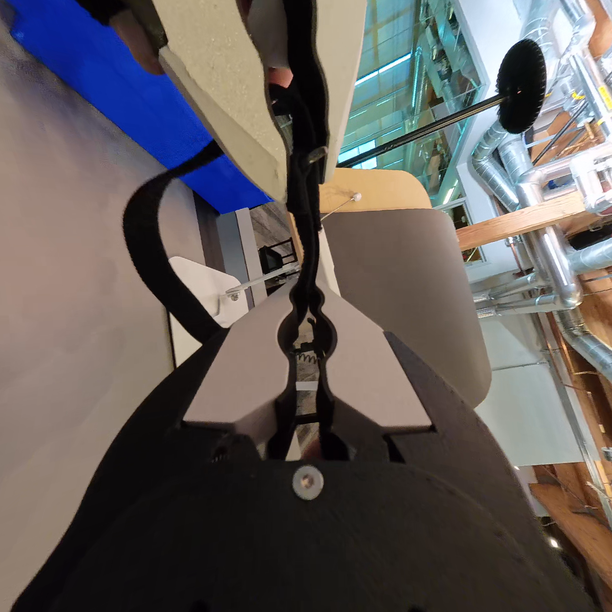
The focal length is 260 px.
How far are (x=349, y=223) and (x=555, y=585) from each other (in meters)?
0.288

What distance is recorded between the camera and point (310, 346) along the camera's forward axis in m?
1.823

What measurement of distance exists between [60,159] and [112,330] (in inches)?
5.88

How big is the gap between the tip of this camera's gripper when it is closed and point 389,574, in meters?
0.127

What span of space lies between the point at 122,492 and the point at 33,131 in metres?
0.293

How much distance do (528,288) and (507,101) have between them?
2.171 m

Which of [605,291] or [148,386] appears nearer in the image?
[148,386]

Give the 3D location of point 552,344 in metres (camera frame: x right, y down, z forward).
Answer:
(3.291, 0.518, 3.431)

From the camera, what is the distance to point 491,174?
3.054 metres

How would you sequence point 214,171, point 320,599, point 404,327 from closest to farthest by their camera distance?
1. point 320,599
2. point 404,327
3. point 214,171

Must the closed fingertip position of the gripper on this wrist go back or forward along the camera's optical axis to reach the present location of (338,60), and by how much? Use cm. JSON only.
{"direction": "back", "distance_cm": 6.5}

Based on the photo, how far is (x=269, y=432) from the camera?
7.1cm

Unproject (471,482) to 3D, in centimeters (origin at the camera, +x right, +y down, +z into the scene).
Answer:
(3.4, 3.7, 5.3)

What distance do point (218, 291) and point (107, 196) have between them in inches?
6.38

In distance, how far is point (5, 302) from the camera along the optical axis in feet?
0.531

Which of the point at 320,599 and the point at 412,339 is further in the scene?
the point at 412,339

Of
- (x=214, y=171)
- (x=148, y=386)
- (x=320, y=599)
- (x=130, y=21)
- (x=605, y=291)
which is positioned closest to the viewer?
(x=320, y=599)

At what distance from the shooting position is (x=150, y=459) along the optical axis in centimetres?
5.7

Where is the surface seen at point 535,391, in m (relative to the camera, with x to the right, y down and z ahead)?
(3.279, 1.217, 3.666)

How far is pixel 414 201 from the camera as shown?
0.359m

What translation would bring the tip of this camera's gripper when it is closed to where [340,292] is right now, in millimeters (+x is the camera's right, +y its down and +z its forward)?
(37, 0, 119)

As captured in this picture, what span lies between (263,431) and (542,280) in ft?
11.266

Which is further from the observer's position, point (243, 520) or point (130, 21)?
point (130, 21)

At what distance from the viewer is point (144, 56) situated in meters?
0.084

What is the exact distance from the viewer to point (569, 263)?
7.738 feet

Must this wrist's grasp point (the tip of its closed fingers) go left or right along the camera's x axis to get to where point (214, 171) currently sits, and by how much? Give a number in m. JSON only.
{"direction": "left", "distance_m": 0.125}

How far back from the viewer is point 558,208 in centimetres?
215.2
